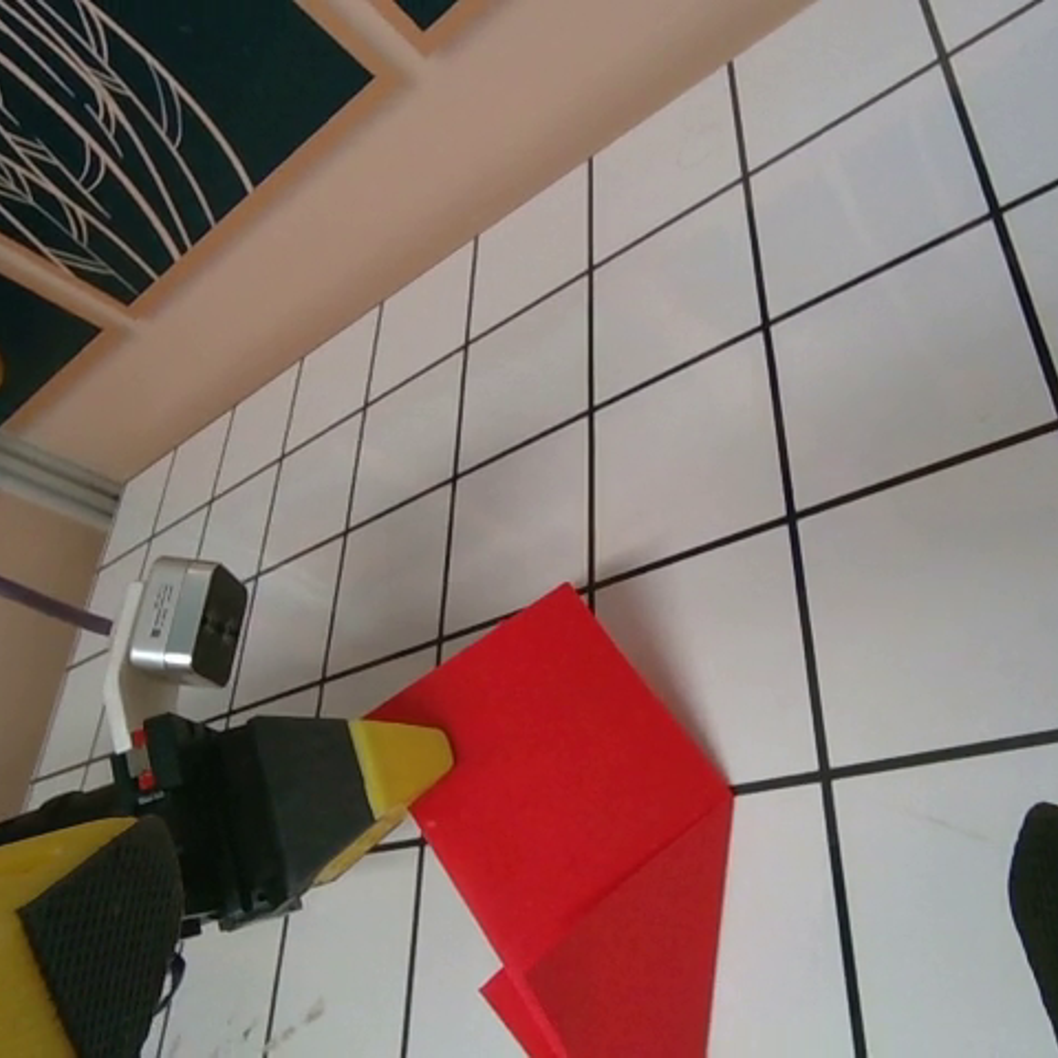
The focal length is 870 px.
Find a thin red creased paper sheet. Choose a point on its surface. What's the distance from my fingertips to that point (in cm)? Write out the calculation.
Where the fingertips would meet: at (593, 859), depth ≈ 9.3 cm
Thin red creased paper sheet: at (578, 825), depth ≈ 30.6 cm
Ahead = object depth - fingertip depth = 30.6 - 9.3 = 21.3 cm
Right of the fingertips ≈ -0.1 cm
Down from the fingertips ≈ 6.7 cm
Distance = √(ahead² + right² + down²) = √(21.3² + (-0.1)² + 6.7²) = 22.3 cm
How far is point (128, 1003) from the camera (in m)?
0.09
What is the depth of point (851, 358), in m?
0.35
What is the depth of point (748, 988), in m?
0.28
